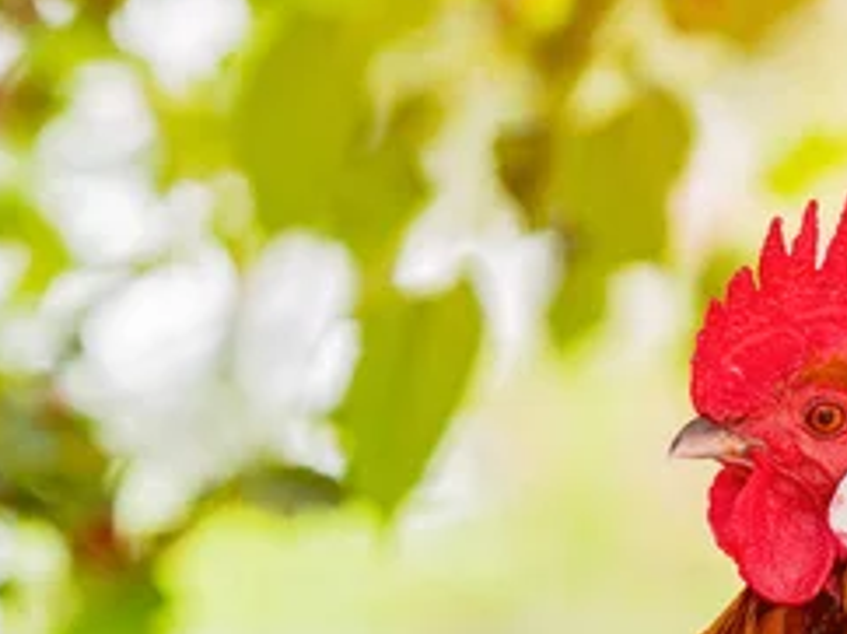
real length of the blurred green leaf near [614, 201]? Answer: 85 millimetres
Tell me the distance from the viewpoint to the blurred green leaf near [614, 201]. Answer: 1132 millimetres
